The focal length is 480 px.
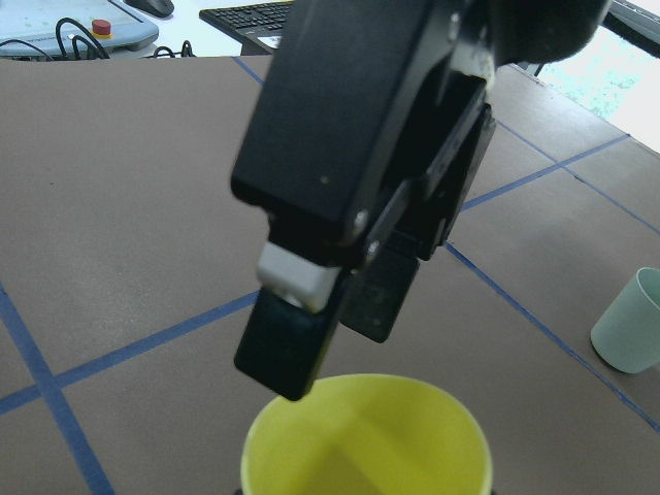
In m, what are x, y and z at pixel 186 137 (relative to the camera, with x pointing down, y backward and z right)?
(-0.124, -0.531, -0.160)

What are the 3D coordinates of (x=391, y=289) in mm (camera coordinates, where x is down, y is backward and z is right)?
(16, -186, 24)

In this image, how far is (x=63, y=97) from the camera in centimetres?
51.6

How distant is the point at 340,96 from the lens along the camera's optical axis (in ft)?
0.269

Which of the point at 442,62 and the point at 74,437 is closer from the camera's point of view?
the point at 442,62

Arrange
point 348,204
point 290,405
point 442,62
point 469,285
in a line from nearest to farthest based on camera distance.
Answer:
1. point 348,204
2. point 442,62
3. point 290,405
4. point 469,285

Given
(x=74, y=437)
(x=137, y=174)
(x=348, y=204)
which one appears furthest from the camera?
(x=137, y=174)

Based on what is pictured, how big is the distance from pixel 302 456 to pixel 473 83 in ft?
0.426

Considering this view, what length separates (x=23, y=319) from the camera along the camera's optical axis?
0.321 metres

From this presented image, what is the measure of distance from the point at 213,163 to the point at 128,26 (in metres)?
0.496

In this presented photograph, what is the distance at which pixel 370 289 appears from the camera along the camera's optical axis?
7.39 inches

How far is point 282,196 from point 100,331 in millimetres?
297

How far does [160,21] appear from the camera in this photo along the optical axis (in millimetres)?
948

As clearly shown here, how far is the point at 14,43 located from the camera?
0.669 metres

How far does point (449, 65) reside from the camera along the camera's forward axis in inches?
4.33

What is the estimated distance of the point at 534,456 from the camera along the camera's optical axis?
1.206 ft

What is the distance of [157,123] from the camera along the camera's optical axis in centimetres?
53.3

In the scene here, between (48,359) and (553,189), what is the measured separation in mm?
695

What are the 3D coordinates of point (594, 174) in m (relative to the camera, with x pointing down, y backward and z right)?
(-0.129, -0.826, 0.457)

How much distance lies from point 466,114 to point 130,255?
0.335 m

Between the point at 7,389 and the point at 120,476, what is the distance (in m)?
0.088

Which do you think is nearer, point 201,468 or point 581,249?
point 201,468

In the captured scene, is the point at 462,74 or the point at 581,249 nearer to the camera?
the point at 462,74
